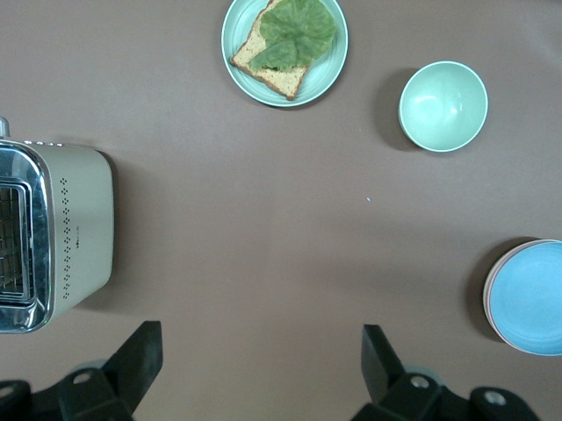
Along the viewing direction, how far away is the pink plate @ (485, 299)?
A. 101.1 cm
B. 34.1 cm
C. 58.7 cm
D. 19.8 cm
C.
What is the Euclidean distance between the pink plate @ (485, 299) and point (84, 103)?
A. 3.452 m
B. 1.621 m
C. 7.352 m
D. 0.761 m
D.
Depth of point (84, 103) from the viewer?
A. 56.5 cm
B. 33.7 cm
A.
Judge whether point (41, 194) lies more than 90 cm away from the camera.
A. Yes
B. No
B.
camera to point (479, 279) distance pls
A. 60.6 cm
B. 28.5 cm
A.
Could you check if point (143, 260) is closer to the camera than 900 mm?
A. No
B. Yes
B.
